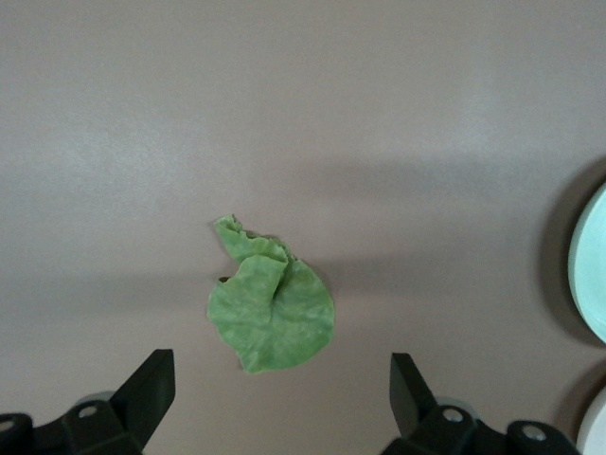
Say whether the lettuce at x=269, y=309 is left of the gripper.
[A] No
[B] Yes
[B]
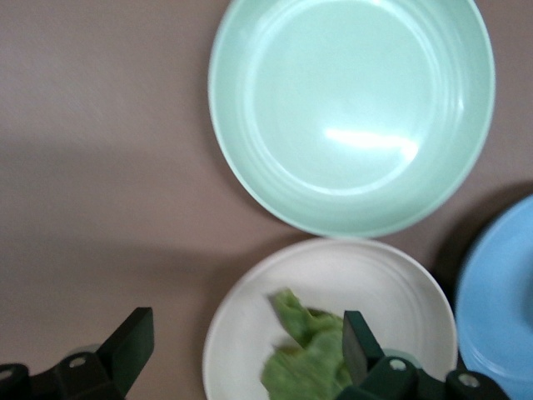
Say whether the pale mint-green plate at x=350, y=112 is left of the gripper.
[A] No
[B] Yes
[A]
